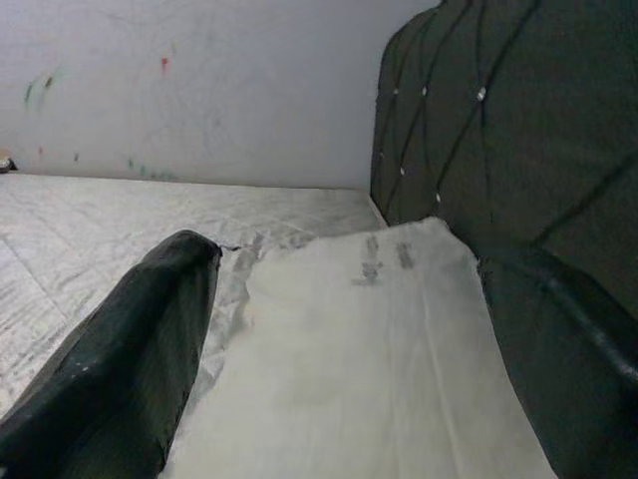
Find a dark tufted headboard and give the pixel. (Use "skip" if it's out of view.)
[518, 130]
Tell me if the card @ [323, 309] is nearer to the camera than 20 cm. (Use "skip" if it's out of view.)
skip
